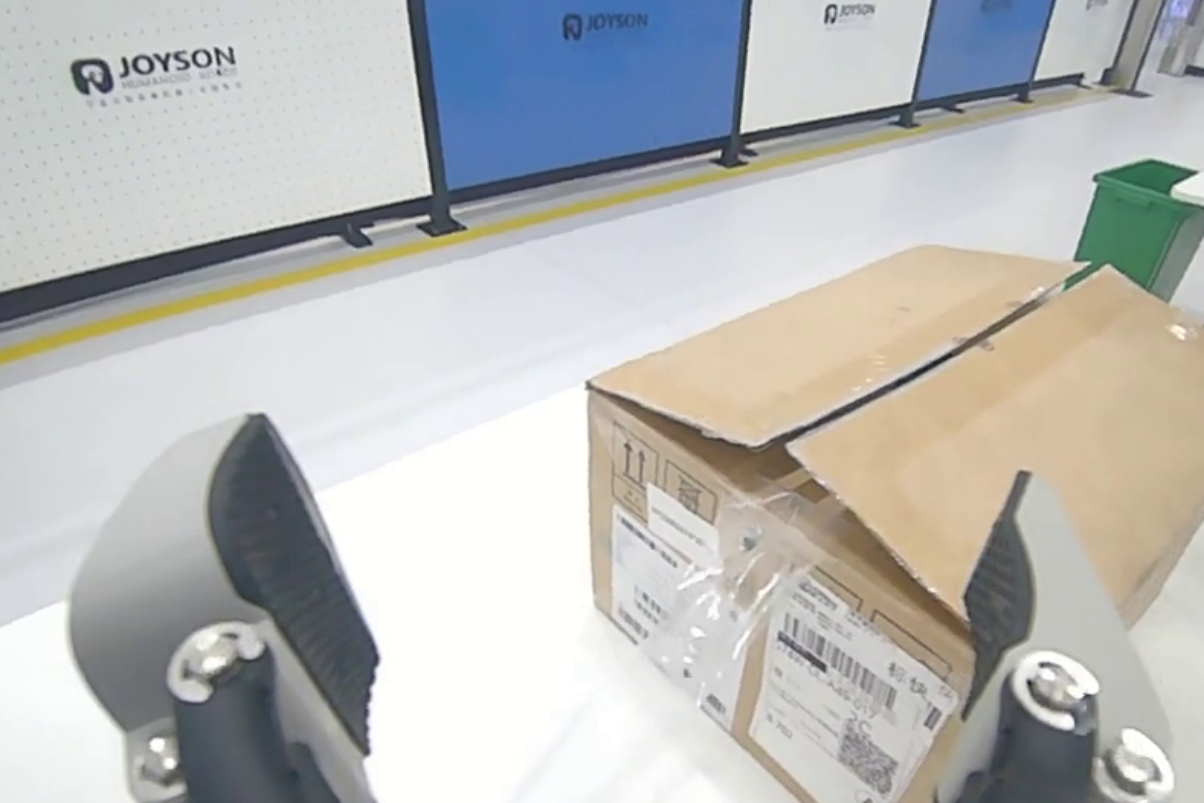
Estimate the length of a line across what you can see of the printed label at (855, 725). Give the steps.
Actual size: about 7.4 cm
Edges: (766, 655), (915, 772)
Apparent size = sqrt((915 - 766)^2 + (772 - 655)^2) = 189 px
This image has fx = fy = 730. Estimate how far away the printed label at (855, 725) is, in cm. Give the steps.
Depth = focal length * actual size / apparent size = 730 * 7.4 / 189 = 28.6 cm
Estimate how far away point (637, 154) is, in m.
2.903
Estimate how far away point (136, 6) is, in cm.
172.2
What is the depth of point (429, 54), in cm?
221.9
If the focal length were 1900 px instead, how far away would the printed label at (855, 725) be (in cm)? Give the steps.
Depth = focal length * actual size / apparent size = 1900 * 7.4 / 189 = 74.4 cm
